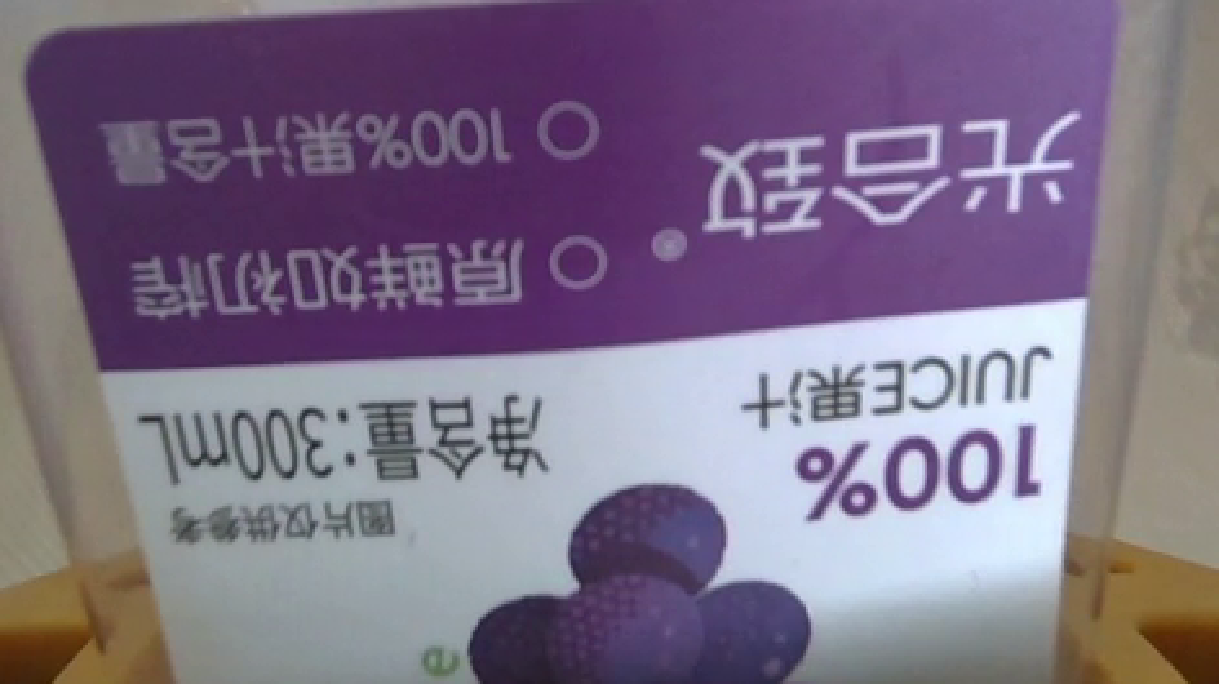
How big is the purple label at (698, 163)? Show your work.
Physical size ≈ 5.5 cm
Edges: (61, 208), (1102, 135)
Size in the image = √((1102 - 61)² + (208 - 135)²) = 1044 px
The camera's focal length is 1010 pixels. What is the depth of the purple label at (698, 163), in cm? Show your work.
Depth = focal length · physical size / size in the image = 1010 · 5.5 / 1044 = 5.3 cm
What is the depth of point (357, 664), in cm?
5.8
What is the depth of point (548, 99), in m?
0.051
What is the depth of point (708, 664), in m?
0.058
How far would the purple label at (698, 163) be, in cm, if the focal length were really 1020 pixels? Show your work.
Depth = focal length · physical size / size in the image = 1020 · 5.5 / 1044 = 5.4 cm
